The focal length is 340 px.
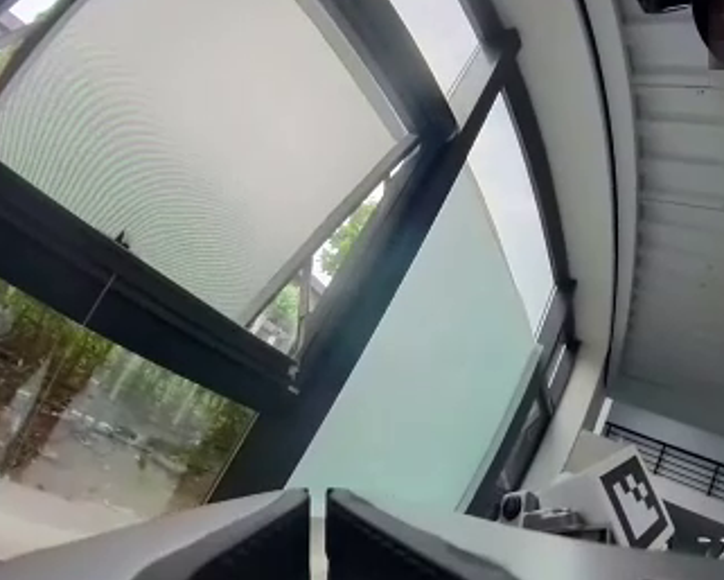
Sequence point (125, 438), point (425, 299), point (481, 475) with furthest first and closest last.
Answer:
point (481, 475), point (425, 299), point (125, 438)

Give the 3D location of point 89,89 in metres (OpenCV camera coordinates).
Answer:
(-0.541, -0.435, 0.525)

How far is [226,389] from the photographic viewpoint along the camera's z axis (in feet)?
1.901

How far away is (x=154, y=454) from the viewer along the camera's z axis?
69.9 centimetres

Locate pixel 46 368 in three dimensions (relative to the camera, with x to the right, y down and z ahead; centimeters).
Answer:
(-65.9, 15.2, 52.4)

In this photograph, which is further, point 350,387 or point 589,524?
point 350,387

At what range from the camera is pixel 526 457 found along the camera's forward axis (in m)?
2.535

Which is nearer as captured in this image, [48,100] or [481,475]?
[48,100]

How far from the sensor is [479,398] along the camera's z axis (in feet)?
5.433

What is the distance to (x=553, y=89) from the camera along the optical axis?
1311 mm

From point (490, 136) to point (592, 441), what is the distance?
2.555 meters

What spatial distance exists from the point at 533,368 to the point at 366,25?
2.098 meters

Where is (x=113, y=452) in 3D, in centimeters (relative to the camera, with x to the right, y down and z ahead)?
(-59.0, 38.3, 62.8)

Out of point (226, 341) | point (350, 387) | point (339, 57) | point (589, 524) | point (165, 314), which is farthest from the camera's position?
point (350, 387)

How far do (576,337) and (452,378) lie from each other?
231.4 centimetres

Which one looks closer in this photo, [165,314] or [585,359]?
[165,314]

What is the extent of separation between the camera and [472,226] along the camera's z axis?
1289 mm

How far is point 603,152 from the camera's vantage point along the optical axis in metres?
1.429

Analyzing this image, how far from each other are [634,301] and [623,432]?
240.6cm

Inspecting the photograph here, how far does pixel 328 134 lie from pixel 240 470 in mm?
859

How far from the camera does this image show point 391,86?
835 millimetres

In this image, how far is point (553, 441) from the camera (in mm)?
2622

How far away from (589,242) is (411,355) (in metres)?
1.592
